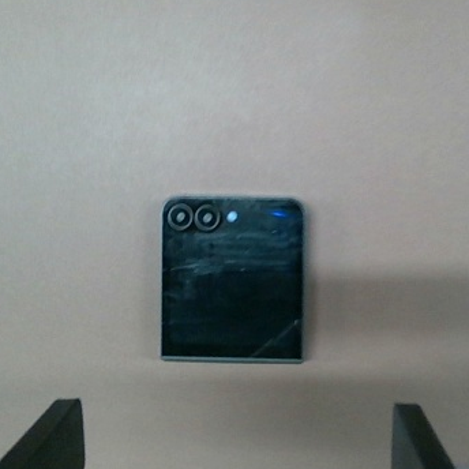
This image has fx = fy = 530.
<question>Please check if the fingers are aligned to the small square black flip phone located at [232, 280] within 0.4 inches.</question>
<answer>No.</answer>
